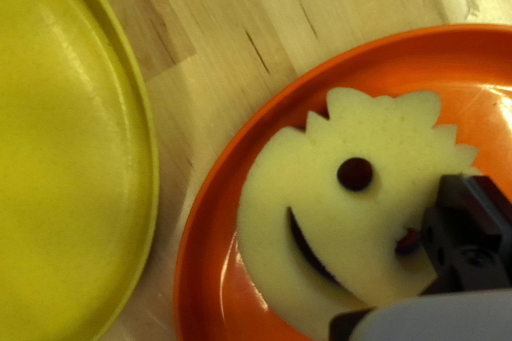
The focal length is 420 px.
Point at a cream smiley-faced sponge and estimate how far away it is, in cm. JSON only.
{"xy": [340, 186], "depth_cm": 16.4}
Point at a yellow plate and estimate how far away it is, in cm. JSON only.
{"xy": [42, 153], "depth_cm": 19.4}
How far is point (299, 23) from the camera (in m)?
0.18
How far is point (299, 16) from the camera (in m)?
0.18
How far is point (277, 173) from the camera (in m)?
0.16
